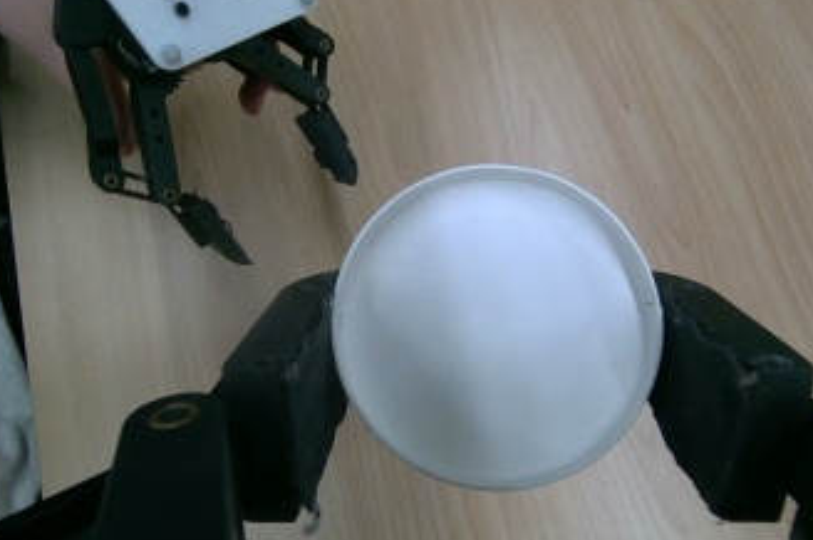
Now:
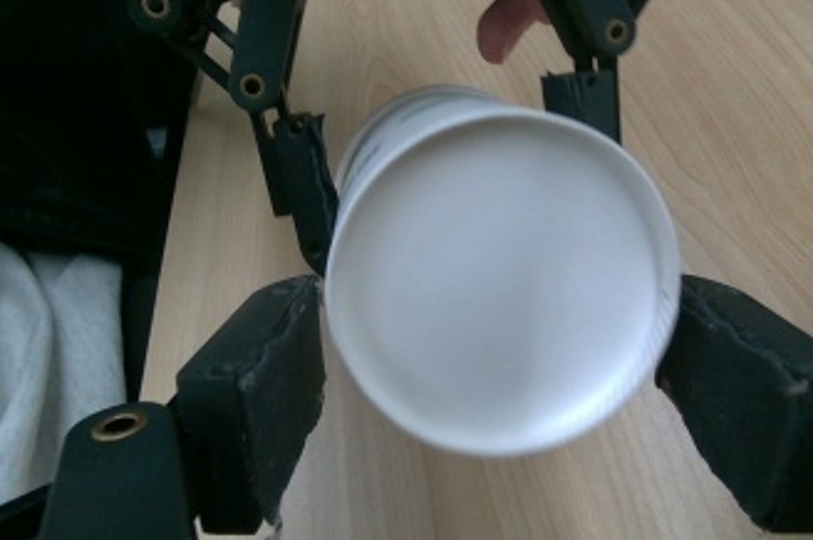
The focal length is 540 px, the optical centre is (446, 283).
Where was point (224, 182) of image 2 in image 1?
[49, 158]
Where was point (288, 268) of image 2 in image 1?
[119, 246]
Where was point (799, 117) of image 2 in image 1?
[481, 131]
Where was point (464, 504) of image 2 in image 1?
hidden
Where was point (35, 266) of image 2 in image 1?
out of view
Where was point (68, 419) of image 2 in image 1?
out of view
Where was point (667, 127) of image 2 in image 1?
[394, 132]
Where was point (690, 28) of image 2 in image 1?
[429, 25]
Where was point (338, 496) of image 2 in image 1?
hidden
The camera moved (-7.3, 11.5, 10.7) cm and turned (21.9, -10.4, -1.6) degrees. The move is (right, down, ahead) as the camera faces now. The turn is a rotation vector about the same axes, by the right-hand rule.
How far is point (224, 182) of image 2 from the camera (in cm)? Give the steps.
In image 1: (49, 158)
Lens distortion: small
With the camera's turn undone = (49, 158) rotated by (-21.9, 10.4, 1.6) degrees = (189, 361)
Shift in y = 361 - 182 = 179 px
Pixels from centre = 361 - 283 = 78 px
Depth = (focal length · move down - pixels from centre · move ahead) / shift = (540 · 11.5 - 78 · 10.7) / 179 = (6210 - 834.6) / 179 = 5375.4 / 179 = 30.0 cm
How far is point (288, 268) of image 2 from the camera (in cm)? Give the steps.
In image 1: (119, 246)
Lens distortion: small
With the camera's turn undone = (119, 246) rotated by (-21.9, 10.4, 1.6) degrees = (229, 445)
Shift in y = 445 - 268 = 177 px
Pixels from centre = 445 - 283 = 162 px
Depth = (focal length · move down - pixels from centre · move ahead) / shift = (540 · 11.5 - 162 · 10.7) / 177 = (6210 - 1733.4) / 177 = 4476.6 / 177 = 25.3 cm
